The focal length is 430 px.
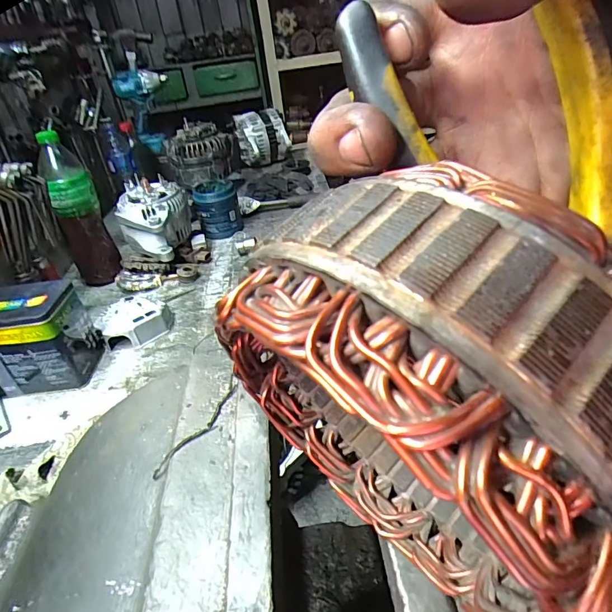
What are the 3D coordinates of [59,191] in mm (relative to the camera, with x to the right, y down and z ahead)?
(-408, -189, 711)

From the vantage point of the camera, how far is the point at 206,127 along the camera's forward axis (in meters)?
1.06

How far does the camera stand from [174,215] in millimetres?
825

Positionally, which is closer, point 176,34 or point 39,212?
point 39,212

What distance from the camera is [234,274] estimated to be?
2.647 ft

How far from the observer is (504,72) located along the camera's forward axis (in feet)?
0.44

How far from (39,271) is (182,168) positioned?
48.0 cm

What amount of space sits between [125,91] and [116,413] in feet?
3.94

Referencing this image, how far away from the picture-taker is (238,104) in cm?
207.0

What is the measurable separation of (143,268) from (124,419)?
0.61 m

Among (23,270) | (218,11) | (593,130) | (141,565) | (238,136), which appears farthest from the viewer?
(218,11)

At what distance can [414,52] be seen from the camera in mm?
123

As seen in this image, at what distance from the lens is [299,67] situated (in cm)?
180.7

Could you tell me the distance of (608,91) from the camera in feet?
0.37

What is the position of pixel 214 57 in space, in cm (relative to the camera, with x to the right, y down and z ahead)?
(-41.5, -112.8, 194.9)

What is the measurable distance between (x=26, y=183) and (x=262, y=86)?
1.70 m

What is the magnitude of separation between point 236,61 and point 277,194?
46.07 inches

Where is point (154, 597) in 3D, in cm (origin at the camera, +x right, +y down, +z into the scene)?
(-5.1, 9.9, 14.5)

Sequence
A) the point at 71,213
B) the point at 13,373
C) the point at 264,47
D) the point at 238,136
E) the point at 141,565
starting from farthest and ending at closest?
the point at 264,47
the point at 238,136
the point at 71,213
the point at 13,373
the point at 141,565

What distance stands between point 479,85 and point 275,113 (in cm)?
129.1

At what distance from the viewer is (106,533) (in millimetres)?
178

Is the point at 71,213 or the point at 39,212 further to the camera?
the point at 71,213

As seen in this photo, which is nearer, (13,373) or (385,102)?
(385,102)
